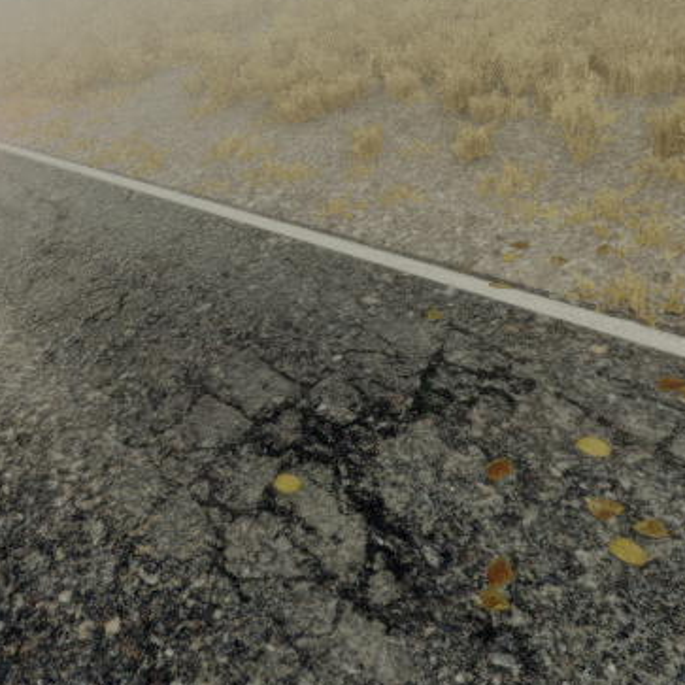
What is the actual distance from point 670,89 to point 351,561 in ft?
19.1

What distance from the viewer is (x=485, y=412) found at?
352 centimetres

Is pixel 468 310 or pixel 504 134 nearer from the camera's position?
pixel 468 310

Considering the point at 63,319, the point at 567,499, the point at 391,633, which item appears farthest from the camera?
the point at 63,319

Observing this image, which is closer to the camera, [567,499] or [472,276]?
[567,499]

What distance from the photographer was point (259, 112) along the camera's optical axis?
8.46 m

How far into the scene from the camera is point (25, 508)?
11.9ft

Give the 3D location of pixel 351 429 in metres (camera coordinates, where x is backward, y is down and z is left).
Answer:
(-3.60, 0.51, -0.04)

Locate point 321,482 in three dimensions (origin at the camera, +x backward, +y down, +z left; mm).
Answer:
(-3360, 762, 128)

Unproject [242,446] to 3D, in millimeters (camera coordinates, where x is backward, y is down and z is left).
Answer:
(-3660, 625, 621)

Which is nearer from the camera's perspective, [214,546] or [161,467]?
[214,546]

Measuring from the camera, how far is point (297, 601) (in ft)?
9.46

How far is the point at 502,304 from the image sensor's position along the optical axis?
4.21 meters

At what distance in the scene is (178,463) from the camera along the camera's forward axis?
3.66 meters

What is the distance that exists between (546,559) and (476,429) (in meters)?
0.80

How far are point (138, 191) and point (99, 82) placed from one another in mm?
6671

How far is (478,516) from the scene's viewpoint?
3.05 m

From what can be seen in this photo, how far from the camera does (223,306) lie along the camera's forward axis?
4.82 m

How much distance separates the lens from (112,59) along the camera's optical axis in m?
11.9

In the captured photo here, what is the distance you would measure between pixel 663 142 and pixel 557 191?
92 cm

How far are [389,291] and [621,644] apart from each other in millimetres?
2673

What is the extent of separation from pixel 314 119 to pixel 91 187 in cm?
301

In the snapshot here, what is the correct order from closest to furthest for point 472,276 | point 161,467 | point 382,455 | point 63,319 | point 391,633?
point 391,633 → point 382,455 → point 161,467 → point 472,276 → point 63,319
